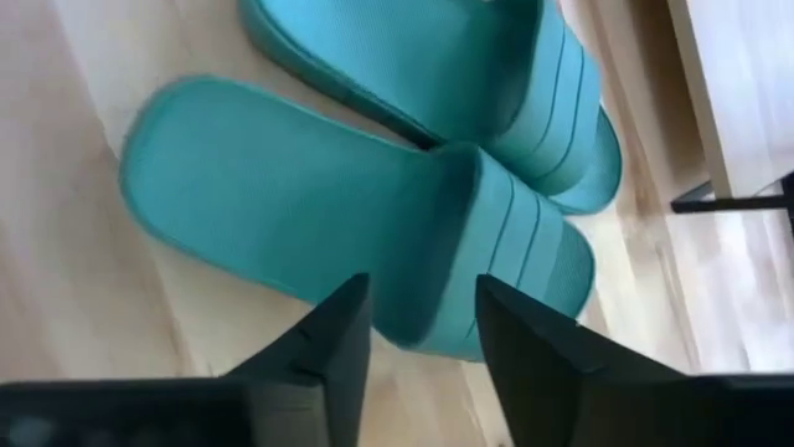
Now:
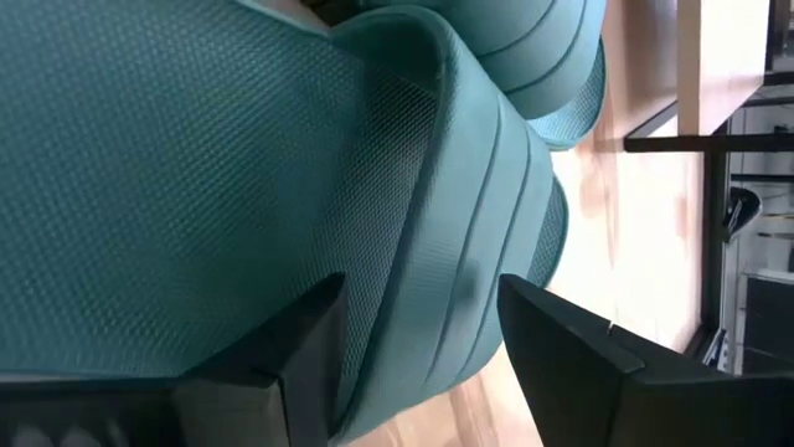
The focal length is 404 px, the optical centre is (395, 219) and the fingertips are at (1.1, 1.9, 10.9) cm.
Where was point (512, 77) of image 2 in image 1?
[533, 170]
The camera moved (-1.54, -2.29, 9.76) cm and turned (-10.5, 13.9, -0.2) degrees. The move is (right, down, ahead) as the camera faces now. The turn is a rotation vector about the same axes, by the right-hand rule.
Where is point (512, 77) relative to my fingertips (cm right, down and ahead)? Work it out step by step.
Match in image 1: (533, 170)
Lens distortion: small
Without the rotation = (533, 170) rotated by (10.5, -13.9, 0.2) degrees = (433, 97)
Disparity in x = 433 - 512 = -79 px
Pixels from centre = 433 - 395 = 38 px
Depth = (focal length * move right - pixels from centre * move ahead) / disparity = (404 * (-1.54) - 38 * 9.76) / (-79) = (-622.16 - 370.88) / (-79) = -993.04 / (-79) = 12.6 cm
Right of the camera = (x - centre x) * depth / focal length = (512 - 395) * 12.6 / 404 = 3.6 cm
Down from the camera = (y - centre y) * depth / focal length = (77 - 219) * 12.6 / 404 = -4.4 cm
From the fingertips = (right, down, depth) - fingertips = (3.6, -4.4, 12.6) - (1.1, 1.9, 10.9) = (2.5, -6.3, 1.7) cm
If I closed now, would that point be between the fingertips? no
